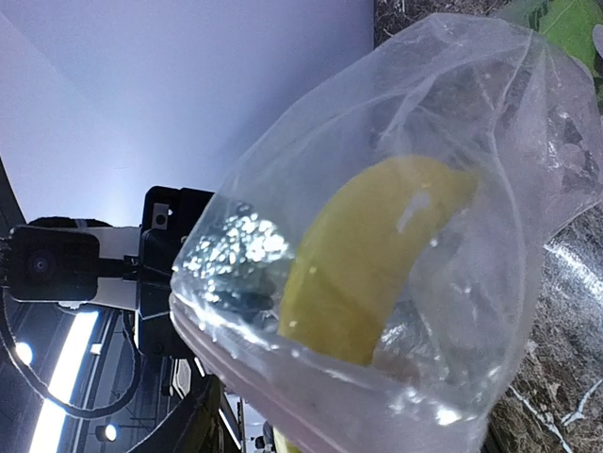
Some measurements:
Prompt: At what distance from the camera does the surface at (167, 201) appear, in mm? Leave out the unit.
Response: 182

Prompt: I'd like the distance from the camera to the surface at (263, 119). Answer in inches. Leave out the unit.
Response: 26.6

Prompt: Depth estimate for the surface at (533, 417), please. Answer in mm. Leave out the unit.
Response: 234

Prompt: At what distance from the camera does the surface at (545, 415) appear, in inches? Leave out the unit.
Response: 8.6

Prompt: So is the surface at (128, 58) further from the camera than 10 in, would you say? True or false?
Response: True.

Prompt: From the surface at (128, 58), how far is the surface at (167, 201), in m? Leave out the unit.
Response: 0.570

